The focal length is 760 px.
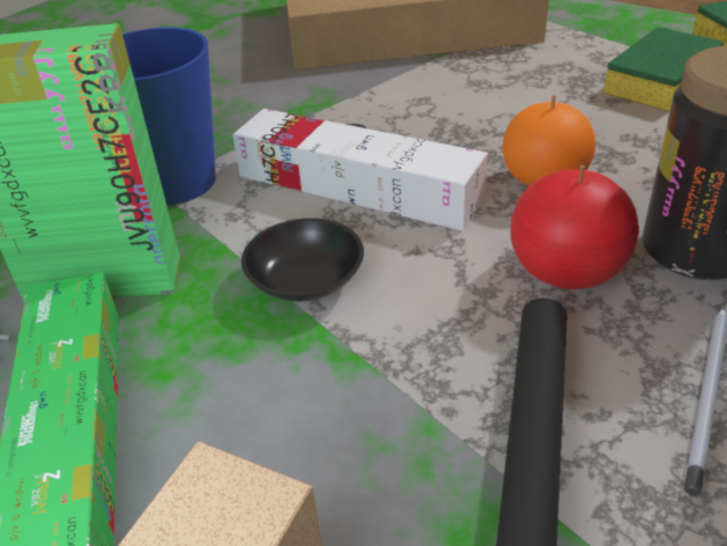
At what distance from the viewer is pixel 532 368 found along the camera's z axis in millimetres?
393

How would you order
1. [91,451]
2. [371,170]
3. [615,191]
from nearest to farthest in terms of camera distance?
[91,451], [615,191], [371,170]

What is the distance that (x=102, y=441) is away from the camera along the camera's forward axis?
0.368 meters

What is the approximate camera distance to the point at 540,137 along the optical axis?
1.704 feet

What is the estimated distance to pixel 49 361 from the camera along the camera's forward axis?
393mm

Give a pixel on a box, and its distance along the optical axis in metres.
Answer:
(56, 450), 0.348 metres

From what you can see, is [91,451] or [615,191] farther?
[615,191]

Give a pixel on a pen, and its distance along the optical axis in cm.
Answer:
(706,406), 39.2 cm

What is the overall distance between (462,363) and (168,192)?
264 millimetres

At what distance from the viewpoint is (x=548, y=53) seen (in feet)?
2.402

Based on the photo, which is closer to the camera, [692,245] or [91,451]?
[91,451]

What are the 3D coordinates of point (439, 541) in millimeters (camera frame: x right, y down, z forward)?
(34, 122, 349)

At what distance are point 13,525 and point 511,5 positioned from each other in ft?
2.018

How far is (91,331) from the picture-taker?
1.343 feet

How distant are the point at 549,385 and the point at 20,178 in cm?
31.3

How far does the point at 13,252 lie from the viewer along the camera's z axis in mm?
460

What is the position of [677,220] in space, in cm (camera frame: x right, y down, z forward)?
(18.3, -3.1, 45.4)

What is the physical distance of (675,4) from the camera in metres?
2.633

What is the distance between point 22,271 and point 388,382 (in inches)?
9.50
